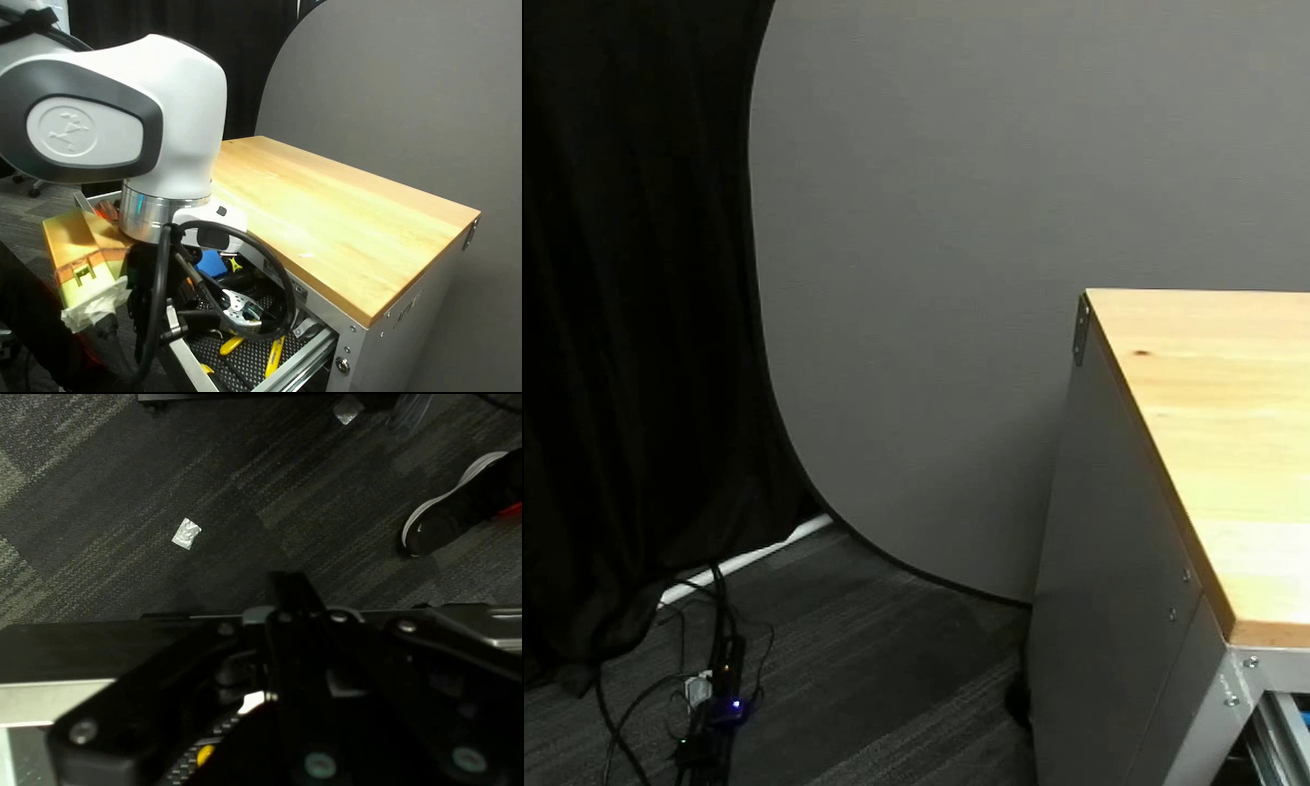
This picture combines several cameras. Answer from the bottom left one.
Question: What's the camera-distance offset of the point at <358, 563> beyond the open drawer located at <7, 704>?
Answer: 34.0 inches

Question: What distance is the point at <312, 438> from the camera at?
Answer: 36.3 inches

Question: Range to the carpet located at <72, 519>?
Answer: 35.8 inches

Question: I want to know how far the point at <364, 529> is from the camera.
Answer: 38.9 inches

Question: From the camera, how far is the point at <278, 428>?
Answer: 35.7 inches

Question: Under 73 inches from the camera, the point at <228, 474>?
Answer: yep

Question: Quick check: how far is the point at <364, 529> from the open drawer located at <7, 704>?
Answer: 36.7 inches

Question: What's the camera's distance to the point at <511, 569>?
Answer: 41.4 inches

